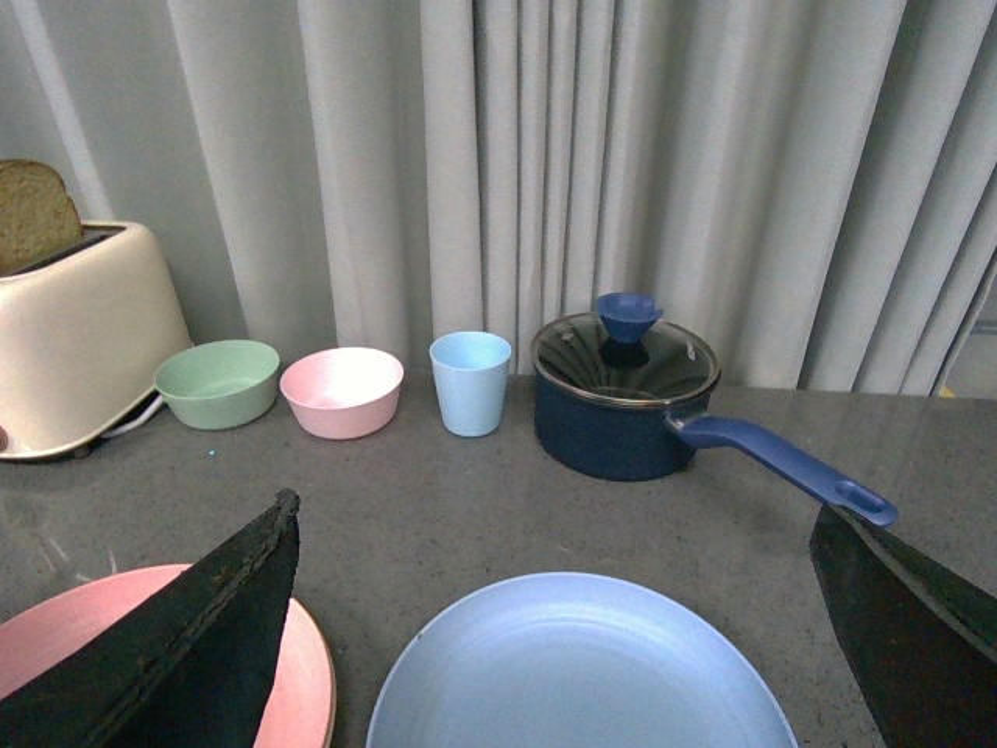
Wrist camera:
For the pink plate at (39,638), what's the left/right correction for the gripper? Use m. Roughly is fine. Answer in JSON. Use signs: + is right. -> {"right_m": -0.28}
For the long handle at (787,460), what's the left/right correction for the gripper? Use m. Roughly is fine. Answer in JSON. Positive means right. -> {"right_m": 0.19}
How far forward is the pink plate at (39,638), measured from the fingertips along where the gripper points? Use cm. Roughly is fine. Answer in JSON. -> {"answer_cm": 17}
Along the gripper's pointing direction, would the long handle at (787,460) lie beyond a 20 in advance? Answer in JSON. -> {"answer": false}
